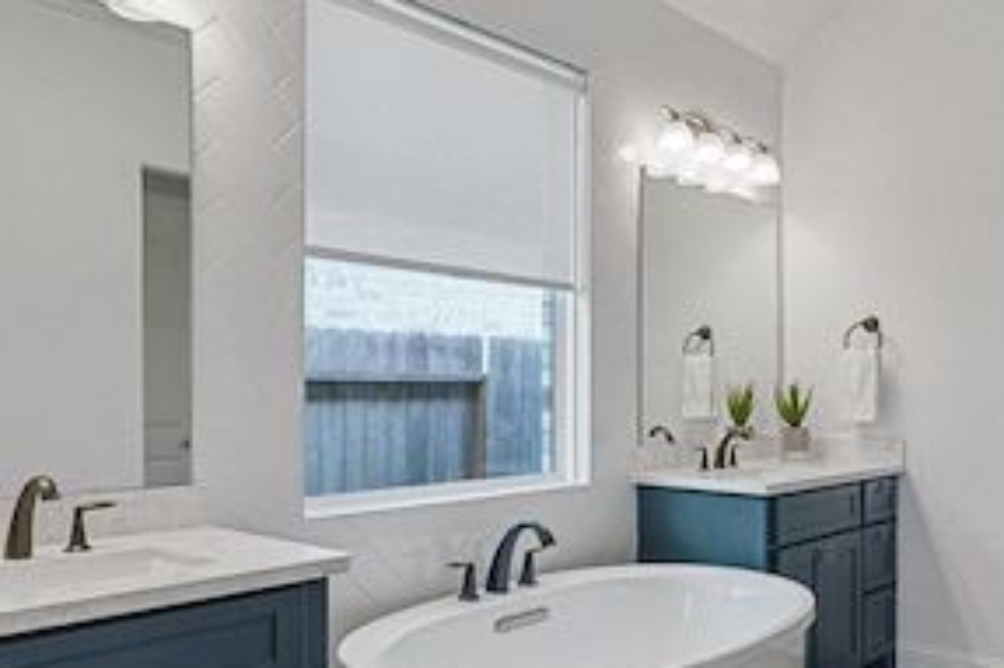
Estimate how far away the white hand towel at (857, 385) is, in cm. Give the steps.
Endpoints: (863, 346), (859, 425)
Physical span ≈ 31.6 cm
Span in pixels = sqrt((863 - 859)^2 + (425 - 346)^2) = 79 px
Focal length ≈ 1030 px
Distance from the camera = focal length * physical span / span in pixels = 1030 * 31.6 / 79 = 412.0 cm
